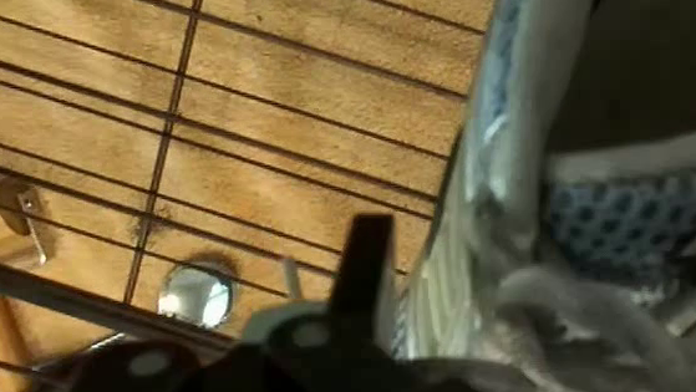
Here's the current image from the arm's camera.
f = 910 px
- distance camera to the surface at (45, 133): 23.8 inches
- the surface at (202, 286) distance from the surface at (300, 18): 7.2 inches
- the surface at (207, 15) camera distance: 22.1 inches
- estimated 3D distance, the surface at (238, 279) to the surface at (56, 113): 6.1 inches
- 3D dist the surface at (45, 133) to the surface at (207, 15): 5.2 inches
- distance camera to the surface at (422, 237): 22.3 inches
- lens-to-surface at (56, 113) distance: 23.6 inches
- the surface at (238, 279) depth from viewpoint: 23.6 inches
